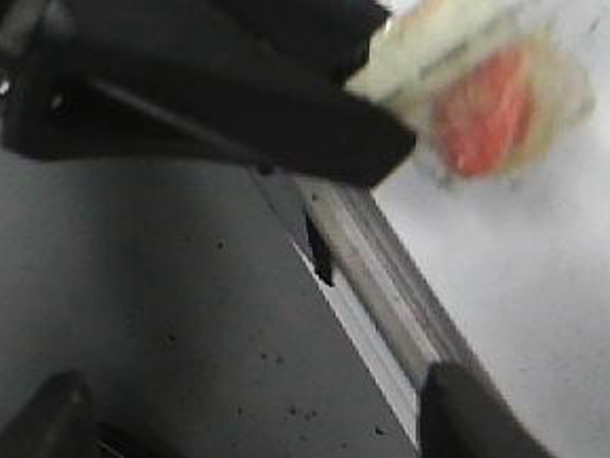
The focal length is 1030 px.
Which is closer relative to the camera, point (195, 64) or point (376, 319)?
point (195, 64)

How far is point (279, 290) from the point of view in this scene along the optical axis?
93.3 cm

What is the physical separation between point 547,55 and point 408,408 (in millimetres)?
134

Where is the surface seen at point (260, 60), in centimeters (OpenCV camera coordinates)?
(-0.8, -2.9, 17.8)

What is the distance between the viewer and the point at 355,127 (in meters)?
0.187

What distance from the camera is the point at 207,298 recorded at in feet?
3.085

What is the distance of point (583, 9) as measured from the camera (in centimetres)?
22.7

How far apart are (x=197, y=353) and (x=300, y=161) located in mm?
773

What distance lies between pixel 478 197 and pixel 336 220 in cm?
4.5

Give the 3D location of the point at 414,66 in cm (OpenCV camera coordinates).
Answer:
(2.0, -2.9, 18.5)

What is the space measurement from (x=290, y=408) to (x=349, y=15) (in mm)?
776

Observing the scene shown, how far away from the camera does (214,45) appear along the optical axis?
174 mm

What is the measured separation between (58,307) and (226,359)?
0.537 ft

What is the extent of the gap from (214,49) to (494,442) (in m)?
0.099

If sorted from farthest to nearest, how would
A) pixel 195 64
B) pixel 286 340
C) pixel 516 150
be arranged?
pixel 286 340 → pixel 516 150 → pixel 195 64

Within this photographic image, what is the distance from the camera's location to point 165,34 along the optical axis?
170mm

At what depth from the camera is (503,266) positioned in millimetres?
254

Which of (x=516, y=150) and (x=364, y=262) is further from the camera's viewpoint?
(x=364, y=262)

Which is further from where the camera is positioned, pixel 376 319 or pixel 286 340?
pixel 286 340

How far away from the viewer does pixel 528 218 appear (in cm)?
24.6

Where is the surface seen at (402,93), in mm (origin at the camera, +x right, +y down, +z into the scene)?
(18, -25, 189)

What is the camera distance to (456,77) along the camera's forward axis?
0.607 ft

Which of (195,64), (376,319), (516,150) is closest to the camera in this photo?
(195,64)
